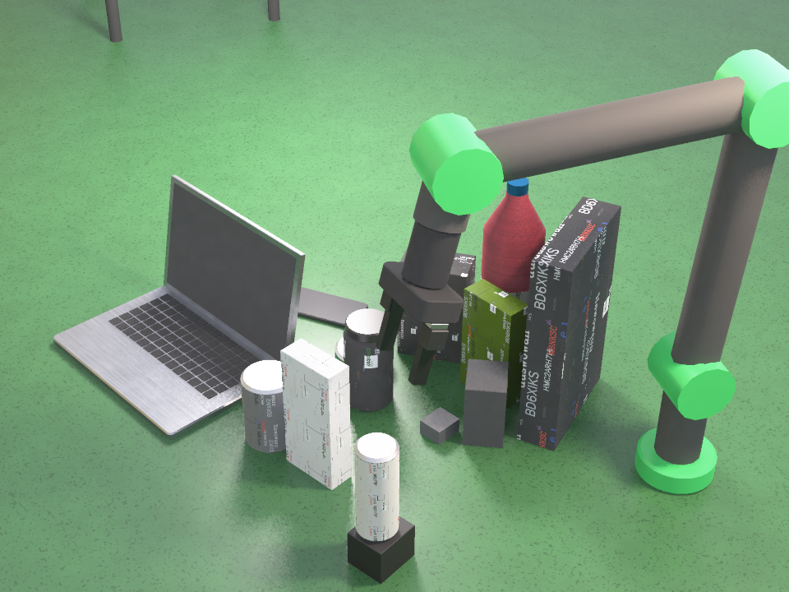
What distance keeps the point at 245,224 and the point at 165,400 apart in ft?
0.924

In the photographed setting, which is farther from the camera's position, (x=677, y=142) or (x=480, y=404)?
(x=480, y=404)

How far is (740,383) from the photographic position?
1.840m

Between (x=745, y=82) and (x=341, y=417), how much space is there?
0.642 m

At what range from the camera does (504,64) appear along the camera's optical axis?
9.127 feet

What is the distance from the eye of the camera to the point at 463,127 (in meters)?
1.347

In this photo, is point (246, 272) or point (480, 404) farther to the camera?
point (246, 272)

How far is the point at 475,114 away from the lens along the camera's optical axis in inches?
101.31

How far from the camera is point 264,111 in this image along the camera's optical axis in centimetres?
258.1

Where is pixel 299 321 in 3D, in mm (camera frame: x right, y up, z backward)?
(-150, -40, -1965)

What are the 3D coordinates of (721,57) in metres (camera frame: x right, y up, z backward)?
(0.743, 0.543, -2.822)

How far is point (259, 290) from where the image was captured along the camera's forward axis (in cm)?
184.1

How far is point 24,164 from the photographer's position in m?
2.385

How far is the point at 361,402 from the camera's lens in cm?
176.6

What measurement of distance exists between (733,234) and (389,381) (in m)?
0.549

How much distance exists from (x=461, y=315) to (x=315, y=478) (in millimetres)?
339

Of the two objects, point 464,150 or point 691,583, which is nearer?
point 464,150
